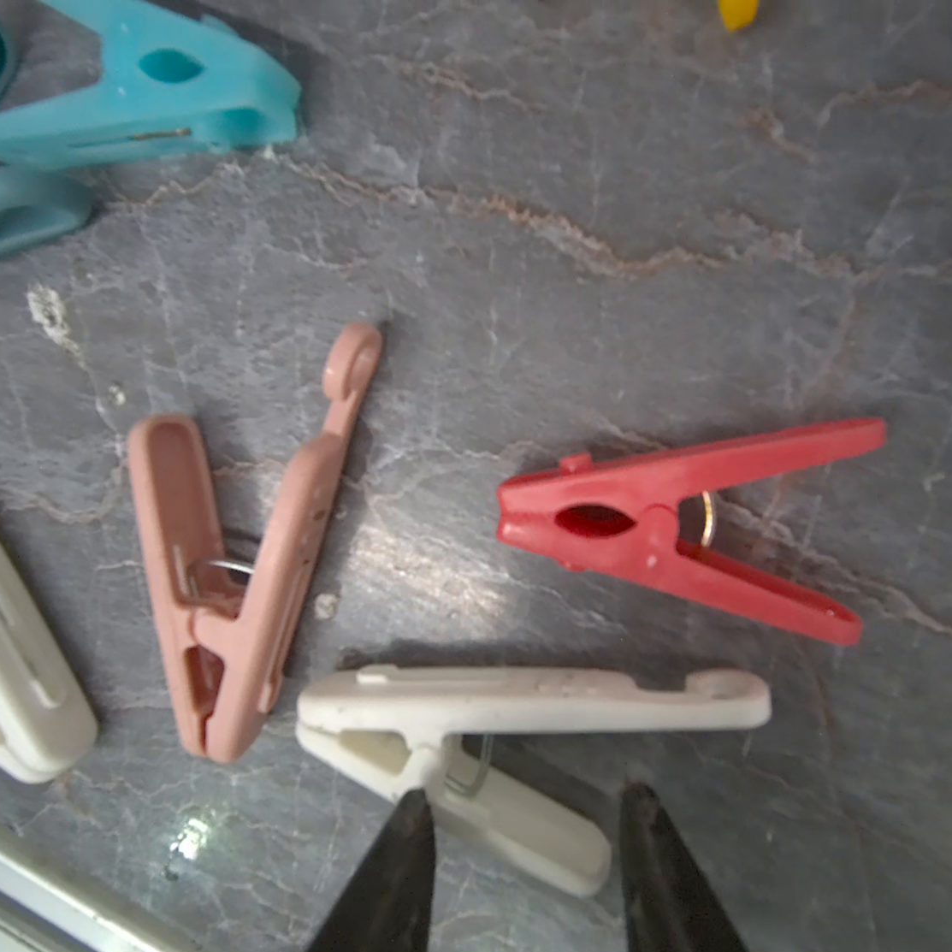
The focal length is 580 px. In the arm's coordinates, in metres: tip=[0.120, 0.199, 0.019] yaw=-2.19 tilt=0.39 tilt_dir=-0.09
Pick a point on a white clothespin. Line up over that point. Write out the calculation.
White clothespin: pixel (526, 699)
Going straight down, the gripper lands at: (525, 804)
Offset right in the image ≈ 0.000 m
Offset up in the image ≈ 0.020 m
Image right, in the arm's axes = (cos(yaw), sin(yaw)) = (cos(-2.19), sin(-2.19)) = (-0.580, -0.814)
Image up, in the arm's axes = (-sin(yaw), cos(yaw)) = (0.814, -0.580)
Move = offset right · image right + offset up · image up = 0.000 · (-0.580, -0.814) + 0.020 · (0.814, -0.580) = (0.016, -0.012) m
Target = tip + move = (0.120, 0.199) + (0.016, -0.012) = (0.136, 0.187) m
Length of the move = √(0.016² + (-0.012)²) = 0.02000 m
Lined up to begin with (within 0.02 m)? 0.02000 ≥ 0.02, so no
